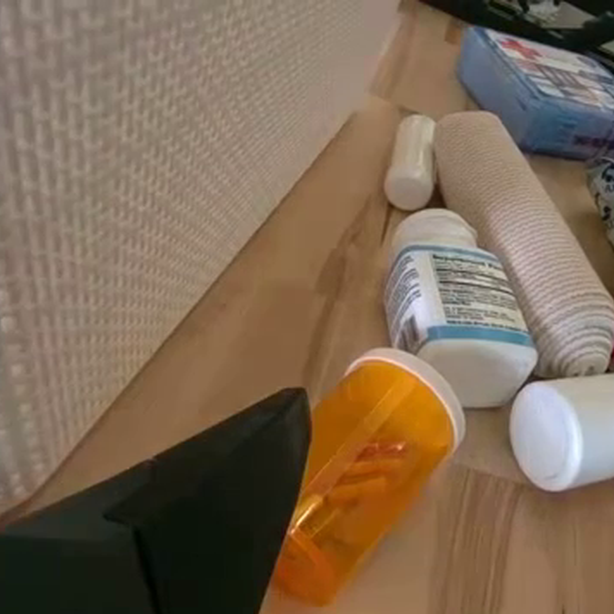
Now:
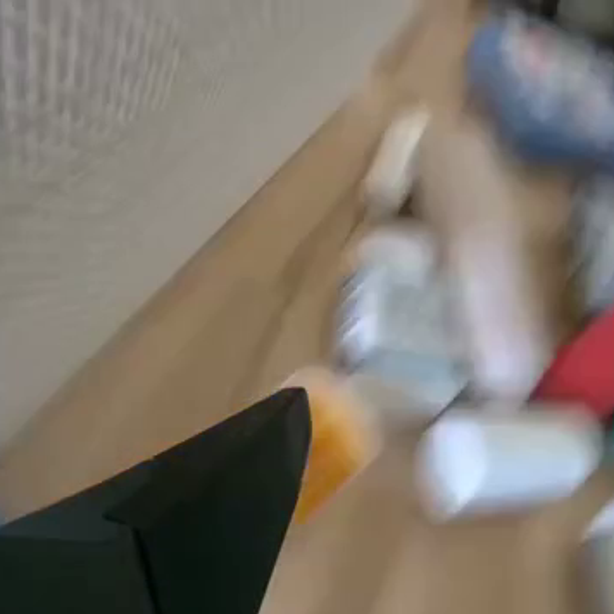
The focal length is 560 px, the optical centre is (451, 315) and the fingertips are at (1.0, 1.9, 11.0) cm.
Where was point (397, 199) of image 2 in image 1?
[424, 191]
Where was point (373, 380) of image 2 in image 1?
[440, 361]
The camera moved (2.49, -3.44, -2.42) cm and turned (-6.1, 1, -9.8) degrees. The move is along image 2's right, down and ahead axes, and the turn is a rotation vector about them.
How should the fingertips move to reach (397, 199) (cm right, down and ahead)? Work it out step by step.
Same point in image 1: (424, 191)
Lens distortion: small
Corrected for the turn = (424, 191) rotated by (6.1, -1, 9.8) degrees = (441, 123)
Shift in y = 123 − 199 = -76 px
Pixels from centre = 123 − 315 = -192 px
Depth = (focal length × move down − pixels from centre × move ahead) / shift = (560 × (-3.44) − (-192) × (-2.42)) / (-76) = (-1926.4 − 464.64) / (-76) = -2391.04 / (-76) = 31.5 cm
Right of the camera = (x − centre x) × depth / focal length = (397 − 451) × 31.5 / 560 = -3.0 cm
Down from the camera = (y − centre y) × depth / focal length = (199 − 315) × 31.5 / 560 = -6.5 cm
From the fingertips = (right, down, depth) − fingertips = (-3.0, -6.5, 31.5) − (1.0, 1.9, 11.0) = (-4.0, -8.4, 20.5) cm
Would closing now pinch that exact spot? no
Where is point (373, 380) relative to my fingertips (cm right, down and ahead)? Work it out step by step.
Same point in image 1: (440, 361)
Lens distortion: small
Corrected for the turn = (440, 361) rotated by (6.1, -1, 9.8) degrees = (428, 298)
Shift in y = 298 − 380 = -82 px
Pixels from centre = 298 − 315 = -17 px
Depth = (focal length × move down − pixels from centre × move ahead) / shift = (560 × (-3.44) − (-17) × (-2.42)) / (-82) = (-1926.4 − 41.14) / (-82) = -1967.54 / (-82) = 24.0 cm
Right of the camera = (x − centre x) × depth / focal length = (373 − 451) × 24.0 / 560 = -3.3 cm
Down from the camera = (y − centre y) × depth / focal length = (380 − 315) × 24.0 / 560 = 2.8 cm
From the fingertips = (right, down, depth) − fingertips = (-3.3, 2.8, 24.0) − (1.0, 1.9, 11.0) = (-4.3, 0.9, 13.0) cm
Would closing now pinch that exact spot? no
